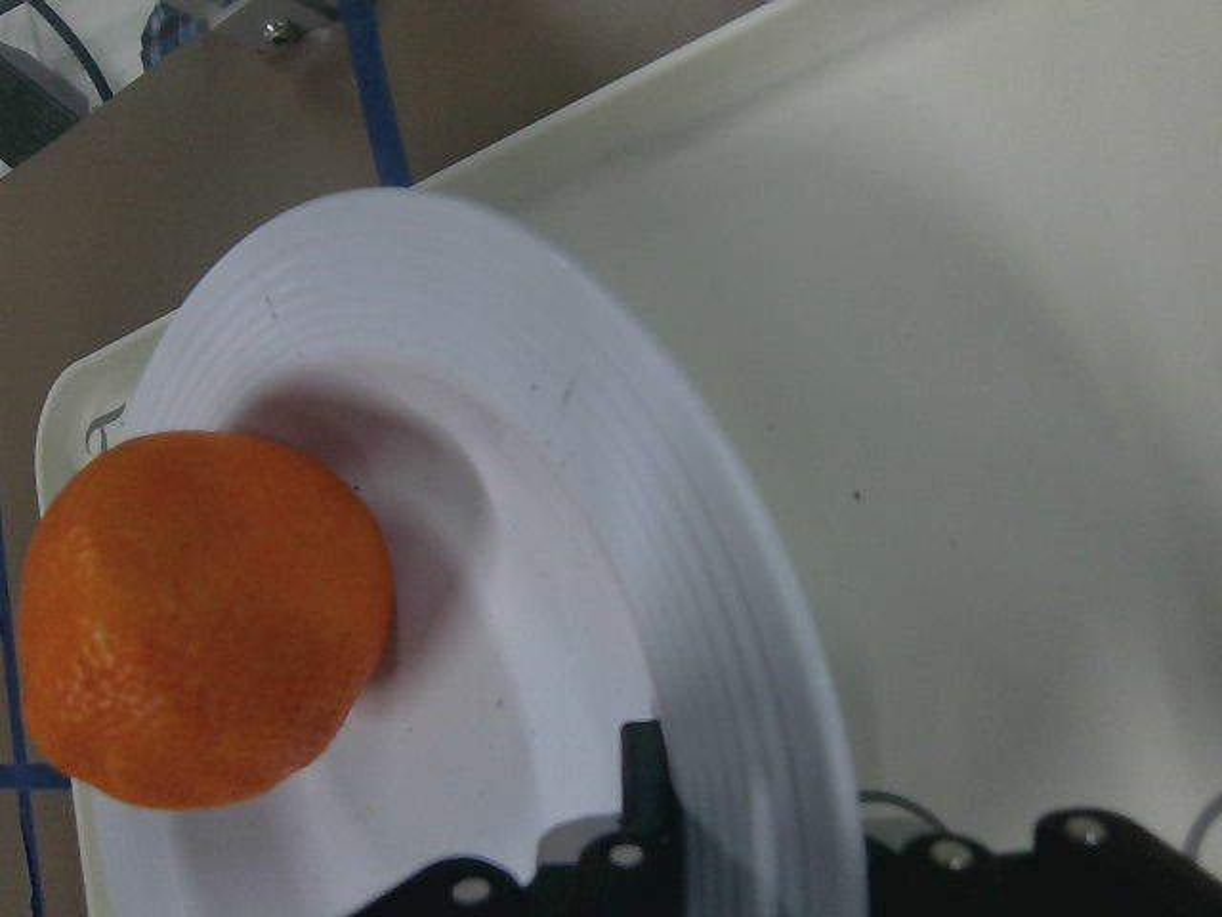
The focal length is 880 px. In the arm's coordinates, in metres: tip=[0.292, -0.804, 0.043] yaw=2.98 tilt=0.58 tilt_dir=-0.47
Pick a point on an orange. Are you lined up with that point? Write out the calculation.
Orange: pixel (205, 602)
Spot straight below the gripper: (751, 745)
Offset right in the picture: about -0.067 m
Offset up in the picture: about 0.035 m
Picture right, in the arm's axes = (cos(yaw), sin(yaw)) = (cos(2.98), sin(2.98)) = (-0.987, 0.161)
Picture up, in the arm's axes = (-sin(yaw), cos(yaw)) = (-0.161, -0.987)
Move = offset right * picture right + offset up * picture up = -0.067 * (-0.987, 0.161) + 0.035 * (-0.161, -0.987) = (0.060, -0.045) m
Goal = tip + move = (0.292, -0.804) + (0.060, -0.045) = (0.352, -0.849) m
Distance to move = sqrt(0.060^2 + (-0.045)^2) = 0.075 m
Lined up (within 0.02 m)? 0.075 >= 0.02, so no
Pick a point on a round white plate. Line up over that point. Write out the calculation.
Round white plate: pixel (434, 362)
Spot straight below the gripper: (751, 745)
Offset right in the picture: about -0.022 m
Offset up in the picture: about 0.073 m
Picture right, in the arm's axes = (cos(yaw), sin(yaw)) = (cos(2.98), sin(2.98)) = (-0.987, 0.161)
Picture up, in the arm's axes = (-sin(yaw), cos(yaw)) = (-0.161, -0.987)
Move = offset right * picture right + offset up * picture up = -0.022 * (-0.987, 0.161) + 0.073 * (-0.161, -0.987) = (0.010, -0.076) m
Goal = tip + move = (0.292, -0.804) + (0.010, -0.076) = (0.302, -0.880) m
Distance to move = sqrt(0.010^2 + (-0.076)^2) = 0.077 m
Lined up before the move (within 0.02 m)? 0.077 >= 0.02, so no
